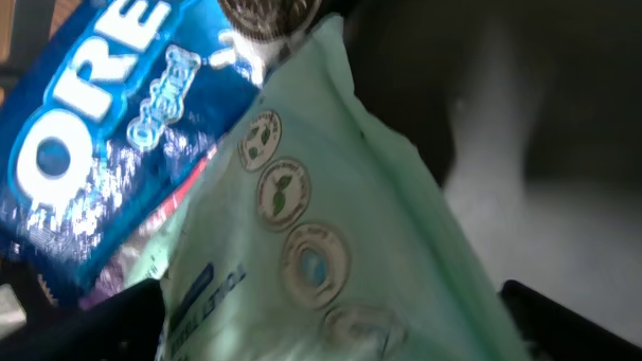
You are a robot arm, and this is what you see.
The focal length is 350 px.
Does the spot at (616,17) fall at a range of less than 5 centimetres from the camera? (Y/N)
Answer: N
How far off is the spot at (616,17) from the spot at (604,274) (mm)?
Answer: 84 millimetres
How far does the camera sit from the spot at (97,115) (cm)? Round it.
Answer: 10 centimetres
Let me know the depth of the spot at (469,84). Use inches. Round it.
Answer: 5 inches
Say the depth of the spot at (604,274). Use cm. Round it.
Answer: 12 centimetres
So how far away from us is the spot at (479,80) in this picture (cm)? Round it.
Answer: 12 centimetres
